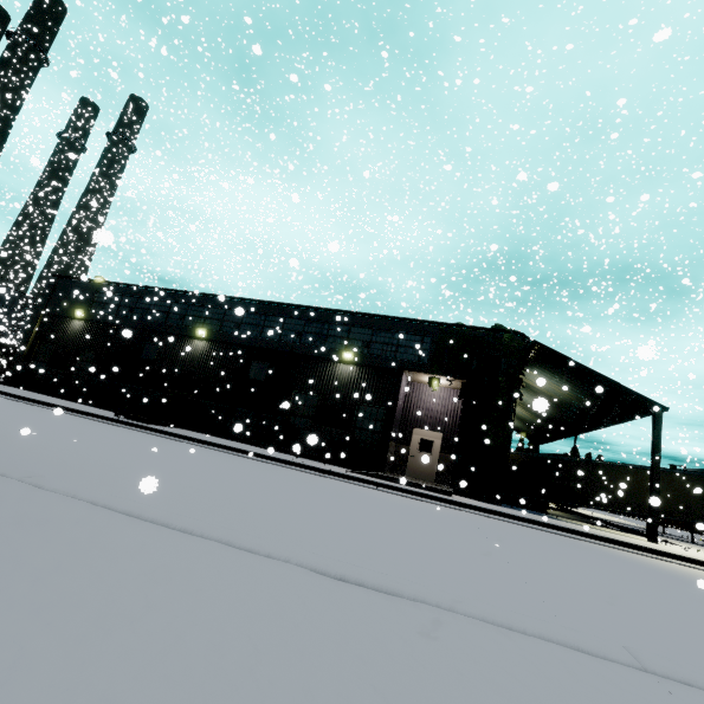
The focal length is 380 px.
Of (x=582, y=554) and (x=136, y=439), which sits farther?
(x=136, y=439)

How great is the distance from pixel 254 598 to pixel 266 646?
0.53 metres

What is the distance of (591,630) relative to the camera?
12.5 ft

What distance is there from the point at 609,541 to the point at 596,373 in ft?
23.3

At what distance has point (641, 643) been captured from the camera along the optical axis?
3.78m

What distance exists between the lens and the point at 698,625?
4912 millimetres

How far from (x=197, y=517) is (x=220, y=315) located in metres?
19.1

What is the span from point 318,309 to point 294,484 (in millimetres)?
12101

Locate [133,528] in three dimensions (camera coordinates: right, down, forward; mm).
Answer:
(-1786, 1452, 3104)

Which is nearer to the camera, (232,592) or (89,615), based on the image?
(89,615)

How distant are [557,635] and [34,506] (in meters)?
4.14

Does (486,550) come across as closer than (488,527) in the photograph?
Yes

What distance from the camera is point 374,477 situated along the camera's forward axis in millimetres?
15629

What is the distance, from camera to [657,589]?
265 inches

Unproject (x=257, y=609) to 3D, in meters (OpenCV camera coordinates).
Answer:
(-0.54, 1.48, 2.14)

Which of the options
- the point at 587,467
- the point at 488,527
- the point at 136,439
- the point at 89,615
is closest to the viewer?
the point at 89,615

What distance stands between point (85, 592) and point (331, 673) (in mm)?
1329

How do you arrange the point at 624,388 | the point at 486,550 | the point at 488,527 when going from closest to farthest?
the point at 486,550, the point at 488,527, the point at 624,388

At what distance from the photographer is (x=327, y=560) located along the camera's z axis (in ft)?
10.6

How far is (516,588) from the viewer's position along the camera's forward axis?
4.78m

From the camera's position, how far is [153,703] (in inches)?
52.2

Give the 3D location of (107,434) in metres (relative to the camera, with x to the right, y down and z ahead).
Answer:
(-7.79, 2.68, 12.18)

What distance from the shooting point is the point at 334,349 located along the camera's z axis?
20.0m
